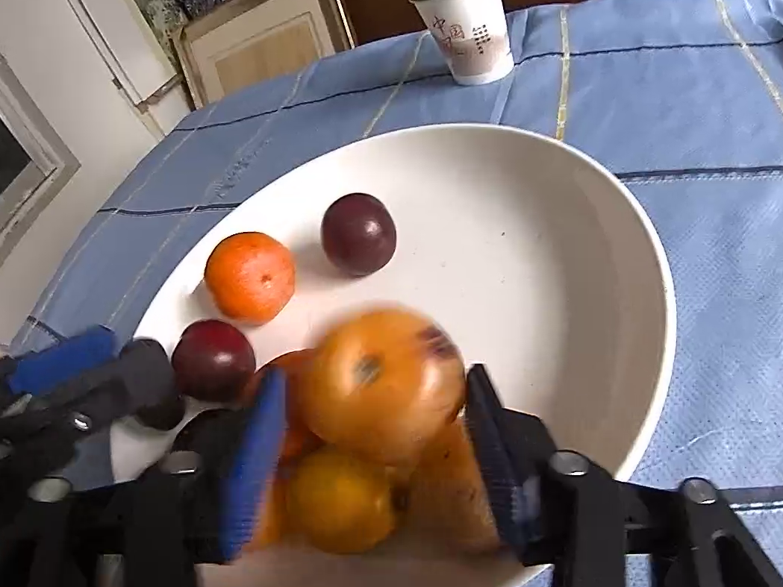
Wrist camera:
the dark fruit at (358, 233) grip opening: 4 centimeters
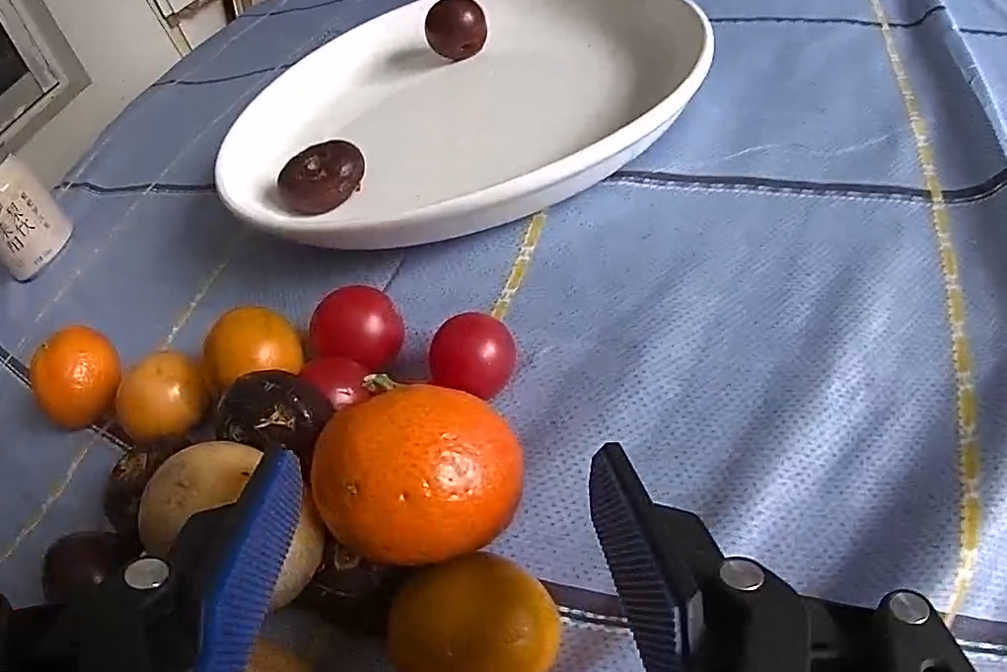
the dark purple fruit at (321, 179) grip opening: 4 centimeters
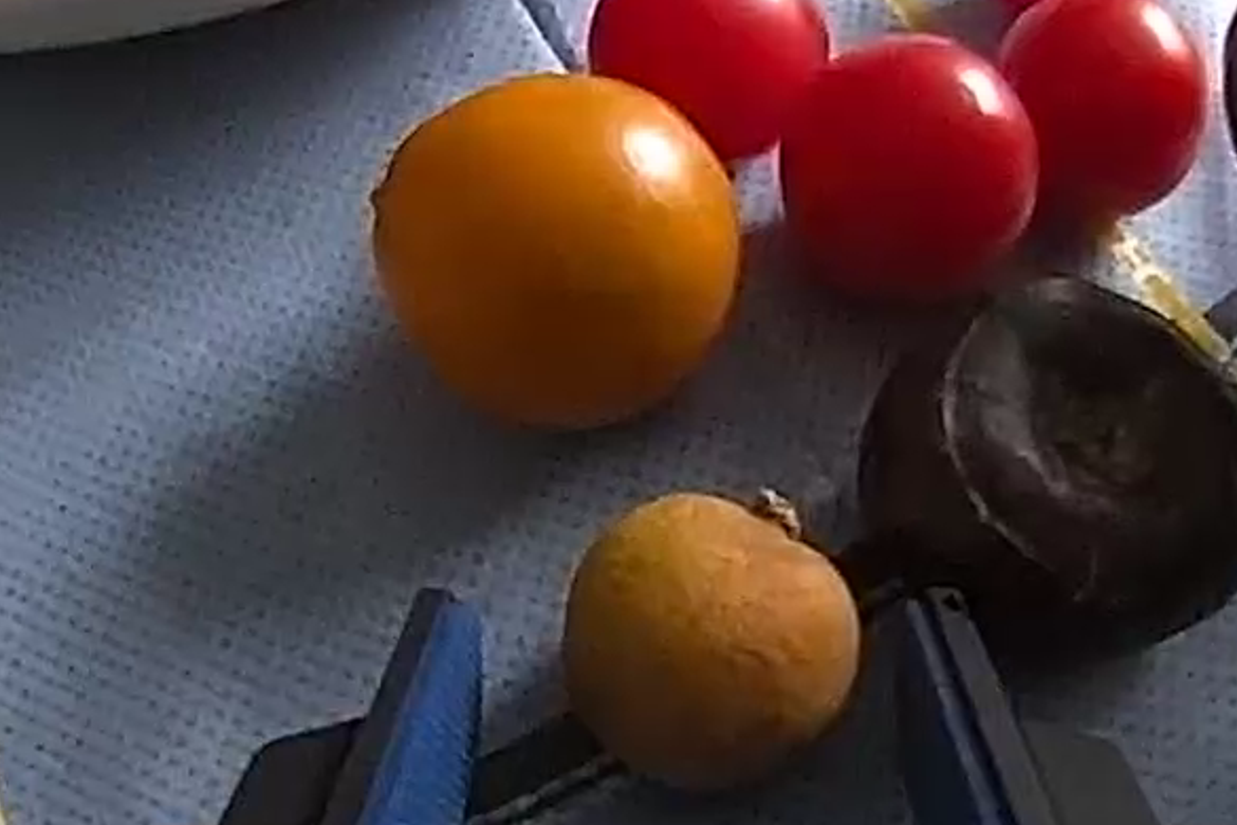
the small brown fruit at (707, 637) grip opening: 3 centimeters
